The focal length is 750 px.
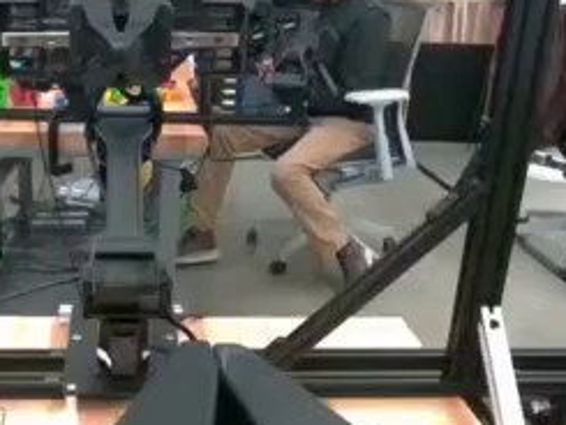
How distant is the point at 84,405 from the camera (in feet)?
2.428

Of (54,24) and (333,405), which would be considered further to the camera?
(333,405)

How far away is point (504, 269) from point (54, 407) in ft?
1.556

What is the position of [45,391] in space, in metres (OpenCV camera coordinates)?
(-0.246, 0.186, 0.740)

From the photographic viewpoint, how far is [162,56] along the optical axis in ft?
1.748

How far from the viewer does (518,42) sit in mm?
725

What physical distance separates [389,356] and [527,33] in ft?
1.194

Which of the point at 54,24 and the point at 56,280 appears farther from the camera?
the point at 56,280

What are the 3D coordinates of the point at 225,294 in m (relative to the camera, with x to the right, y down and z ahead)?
(-0.226, 0.311, 2.832)

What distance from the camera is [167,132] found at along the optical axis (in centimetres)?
190.2

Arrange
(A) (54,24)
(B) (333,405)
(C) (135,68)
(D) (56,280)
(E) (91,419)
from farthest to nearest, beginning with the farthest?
(D) (56,280), (B) (333,405), (E) (91,419), (A) (54,24), (C) (135,68)

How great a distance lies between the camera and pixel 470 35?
4.324m

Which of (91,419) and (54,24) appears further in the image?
(91,419)

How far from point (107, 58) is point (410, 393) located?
50.6cm

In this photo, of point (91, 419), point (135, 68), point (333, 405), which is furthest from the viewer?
point (333, 405)

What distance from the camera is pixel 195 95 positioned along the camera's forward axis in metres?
2.135

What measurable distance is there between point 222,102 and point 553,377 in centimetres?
144.2

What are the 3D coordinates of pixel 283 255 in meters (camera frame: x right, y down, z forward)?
(-0.013, 0.179, 3.151)

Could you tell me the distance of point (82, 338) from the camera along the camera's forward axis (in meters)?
0.813

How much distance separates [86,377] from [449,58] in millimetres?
3848

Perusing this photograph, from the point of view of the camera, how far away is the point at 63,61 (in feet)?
1.807

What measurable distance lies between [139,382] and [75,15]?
15.55 inches

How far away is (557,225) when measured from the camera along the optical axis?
12.871 feet
